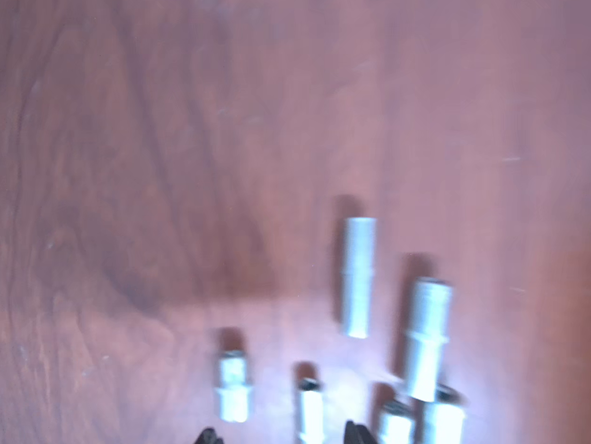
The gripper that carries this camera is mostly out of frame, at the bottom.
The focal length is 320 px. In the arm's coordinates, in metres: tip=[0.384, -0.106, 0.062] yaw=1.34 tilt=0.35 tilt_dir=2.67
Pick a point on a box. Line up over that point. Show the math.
Box: at (425, 338)
Going straight down, the gripper lands at: (280, 355)
Offset right in the image ≈ 0.063 m
Offset up in the image ≈ 0.009 m
Image right, in the arm's axes = (cos(yaw), sin(yaw)) = (cos(1.34), sin(1.34)) = (0.229, 0.973)
Image up, in the arm's axes = (-sin(yaw), cos(yaw)) = (-0.973, 0.229)
Move = offset right × image right + offset up × image up = 0.063 × (0.229, 0.973) + 0.009 × (-0.973, 0.229) = (0.006, 0.063) m
New position = tip + move = (0.384, -0.106) + (0.006, 0.063) = (0.390, -0.043) m
Distance to move = √(0.006² + 0.063²) = 0.063 m
Lined up already (within 0.02 m)? 0.063 ≥ 0.02, so no
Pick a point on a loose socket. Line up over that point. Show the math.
Loose socket: at (311, 435)
Going straight down, the gripper lands at: (280, 355)
Offset right in the image ≈ 0.014 m
Offset up in the image ≈ -0.033 m
Image right, in the arm's axes = (cos(yaw), sin(yaw)) = (cos(1.34), sin(1.34)) = (0.229, 0.973)
Image up, in the arm's axes = (-sin(yaw), cos(yaw)) = (-0.973, 0.229)
Move = offset right × image right + offset up × image up = 0.014 × (0.229, 0.973) + (-0.033) × (-0.973, 0.229) = (0.035, 0.006) m
New position = tip + move = (0.384, -0.106) + (0.035, 0.006) = (0.419, -0.100) m
Distance to move = √(0.035² + 0.006²) = 0.036 m
Lined up already (within 0.02 m)? 0.036 ≥ 0.02, so no
